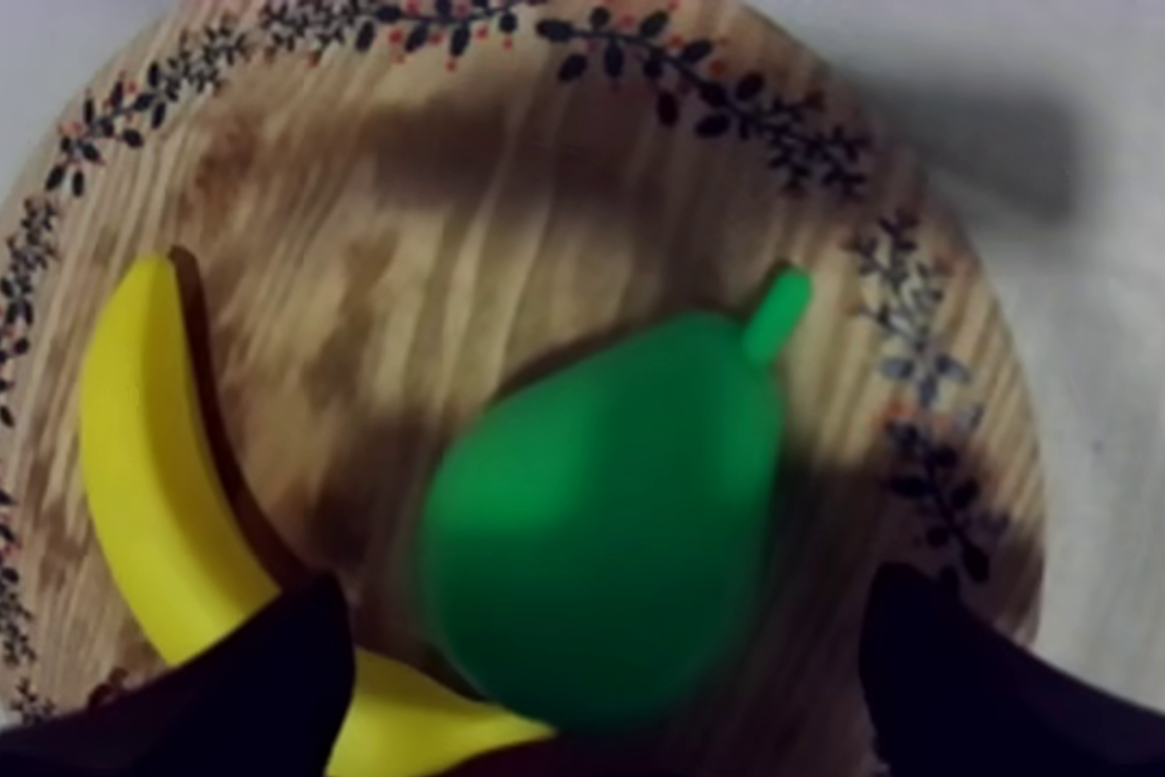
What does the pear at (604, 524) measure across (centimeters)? 5.8
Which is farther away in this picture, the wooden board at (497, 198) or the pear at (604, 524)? wooden board
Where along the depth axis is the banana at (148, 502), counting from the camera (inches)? 6.4
